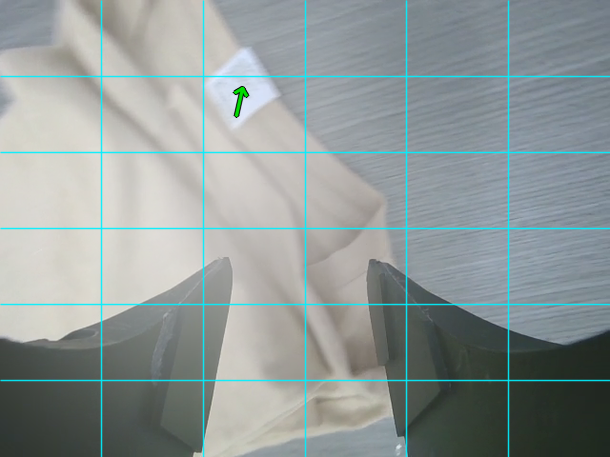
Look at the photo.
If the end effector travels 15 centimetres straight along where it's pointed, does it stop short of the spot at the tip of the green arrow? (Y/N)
N
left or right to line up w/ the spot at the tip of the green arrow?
Left
